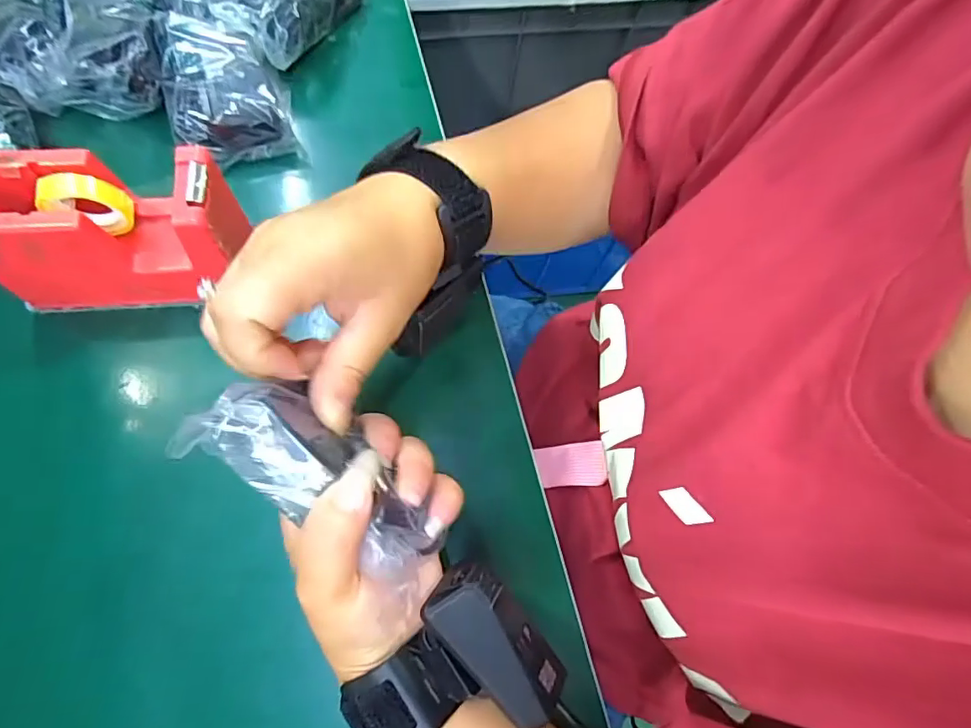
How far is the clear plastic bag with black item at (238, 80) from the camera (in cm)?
34.8
